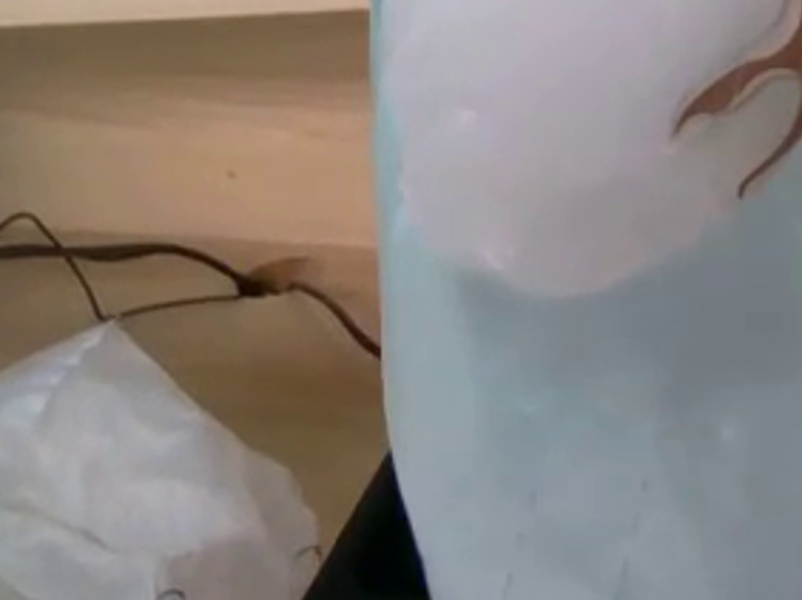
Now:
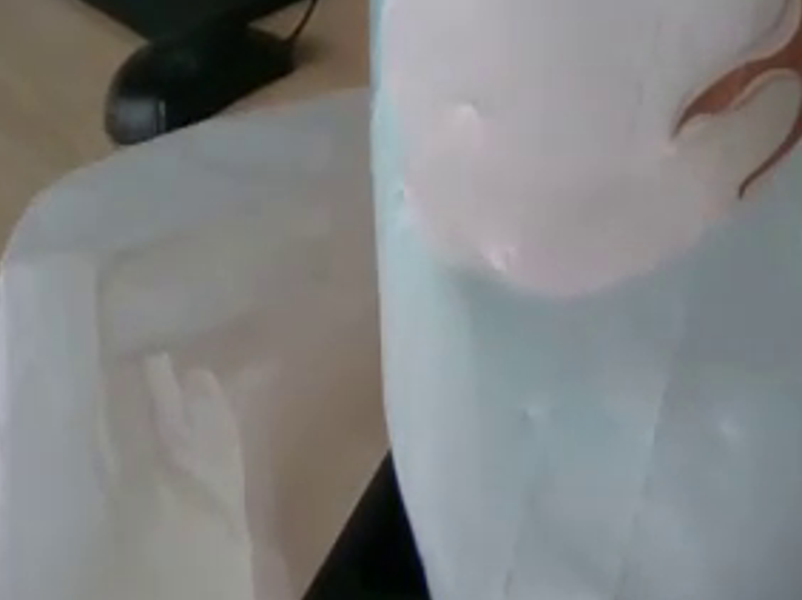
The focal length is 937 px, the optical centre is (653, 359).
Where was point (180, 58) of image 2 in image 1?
out of view
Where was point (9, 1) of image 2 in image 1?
out of view
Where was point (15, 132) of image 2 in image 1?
out of view
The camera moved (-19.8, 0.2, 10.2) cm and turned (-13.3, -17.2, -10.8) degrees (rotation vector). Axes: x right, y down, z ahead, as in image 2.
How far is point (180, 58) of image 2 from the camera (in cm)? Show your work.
Same point in image 1: out of view, so can't triangulate
Estimated depth ≈ 39.7 cm
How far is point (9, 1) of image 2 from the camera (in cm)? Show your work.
Same point in image 1: out of view, so can't triangulate
Estimated depth ≈ 52.4 cm
